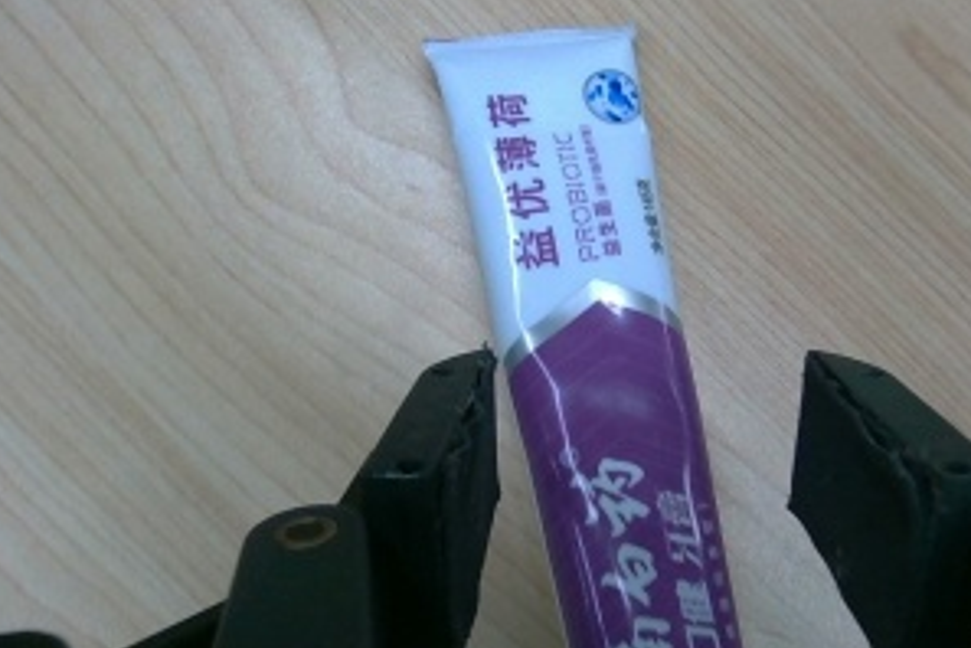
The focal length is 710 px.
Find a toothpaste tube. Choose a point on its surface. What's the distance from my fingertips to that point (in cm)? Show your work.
Where the fingertips would meet: pixel (643, 401), depth ≈ 11.2 cm
Toothpaste tube: pixel (544, 99), depth ≈ 14.4 cm
Ahead = object depth − fingertip depth = 14.4 − 11.2 = 3.2 cm
Right of the fingertips ≈ -1.8 cm
Down from the fingertips ≈ -5.9 cm
Total distance = √(ahead² + right² + down²) = √(3.2² + (-1.8)² + (-5.9)²) = 6.9 cm
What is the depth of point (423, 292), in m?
0.149
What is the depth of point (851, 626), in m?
0.142
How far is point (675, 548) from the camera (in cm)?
12.0
